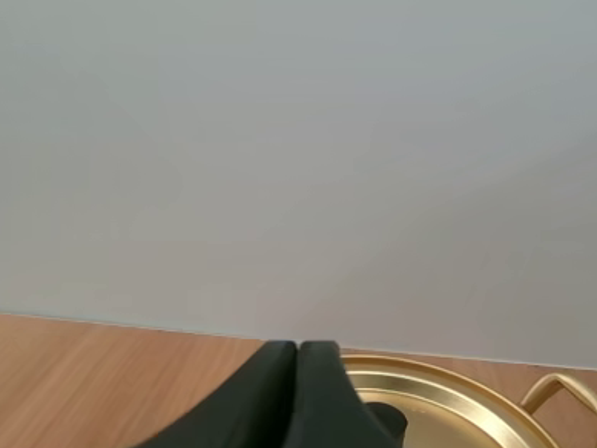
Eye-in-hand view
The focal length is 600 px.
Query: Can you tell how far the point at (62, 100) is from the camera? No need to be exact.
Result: 41 cm
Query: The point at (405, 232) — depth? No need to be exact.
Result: 41 cm
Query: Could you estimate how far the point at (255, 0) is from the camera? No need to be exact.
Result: 37 cm
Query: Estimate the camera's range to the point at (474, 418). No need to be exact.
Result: 28 cm
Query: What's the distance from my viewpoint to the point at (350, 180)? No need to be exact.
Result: 40 cm
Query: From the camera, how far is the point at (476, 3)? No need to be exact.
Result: 35 cm
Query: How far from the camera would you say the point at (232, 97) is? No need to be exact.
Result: 39 cm
